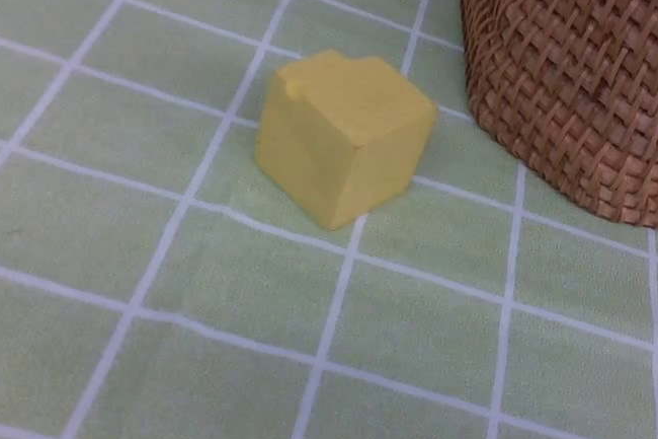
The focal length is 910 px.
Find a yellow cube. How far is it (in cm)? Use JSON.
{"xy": [347, 121], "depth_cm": 24.6}
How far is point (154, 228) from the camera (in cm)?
24.8
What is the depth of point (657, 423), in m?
0.26
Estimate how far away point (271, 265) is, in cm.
25.2
